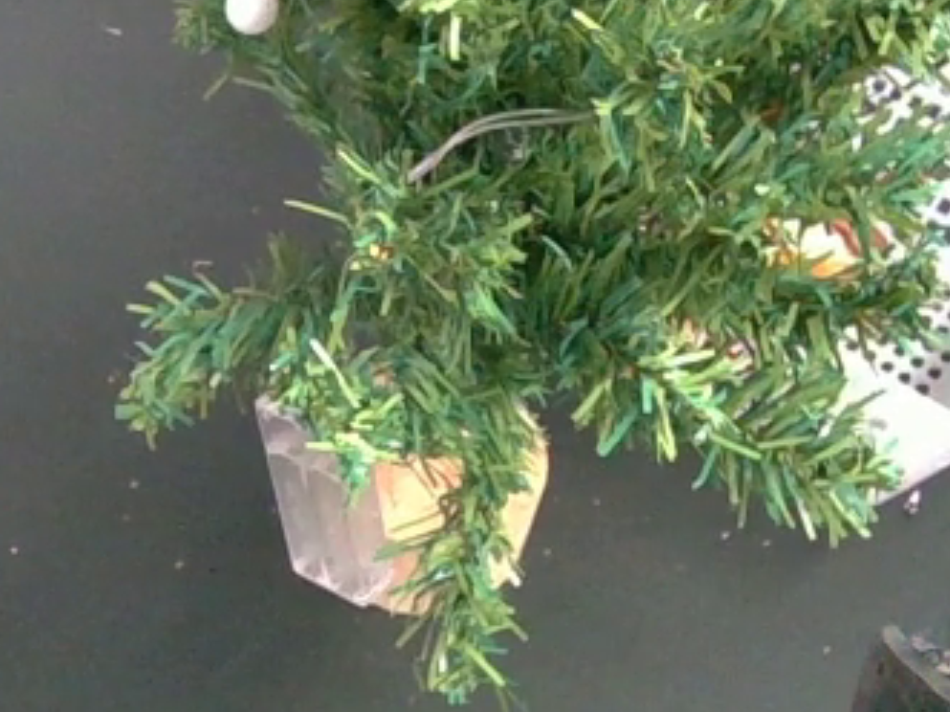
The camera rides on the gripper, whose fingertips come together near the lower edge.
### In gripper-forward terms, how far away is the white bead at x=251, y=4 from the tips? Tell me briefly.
267 millimetres more.

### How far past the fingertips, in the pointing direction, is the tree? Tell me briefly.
Roughly 147 millimetres ahead of the tips.

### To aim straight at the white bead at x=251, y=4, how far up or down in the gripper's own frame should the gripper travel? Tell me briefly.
9 millimetres up in the tool frame.

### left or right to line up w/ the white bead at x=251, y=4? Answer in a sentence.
It's left for the white bead at x=251, y=4.

